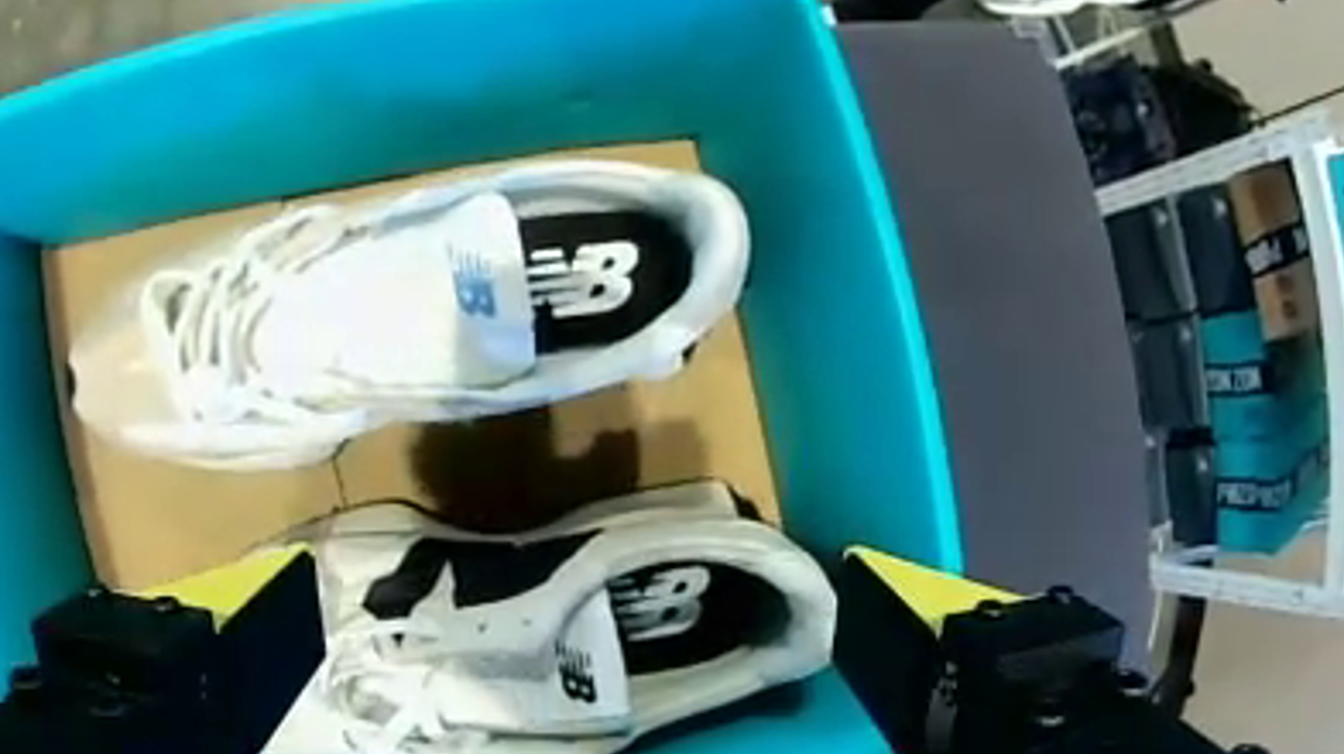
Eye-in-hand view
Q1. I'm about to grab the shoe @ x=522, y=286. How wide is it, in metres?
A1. ~0.076 metres

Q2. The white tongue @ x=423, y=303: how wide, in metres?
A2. ~0.054 metres

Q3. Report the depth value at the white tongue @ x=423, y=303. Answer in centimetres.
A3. ~23.8 centimetres

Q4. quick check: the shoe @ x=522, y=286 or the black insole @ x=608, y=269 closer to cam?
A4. the shoe

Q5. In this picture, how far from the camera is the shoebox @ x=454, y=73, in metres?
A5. ~0.260 metres

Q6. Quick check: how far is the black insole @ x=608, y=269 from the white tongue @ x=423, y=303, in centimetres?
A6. ~9.2 centimetres

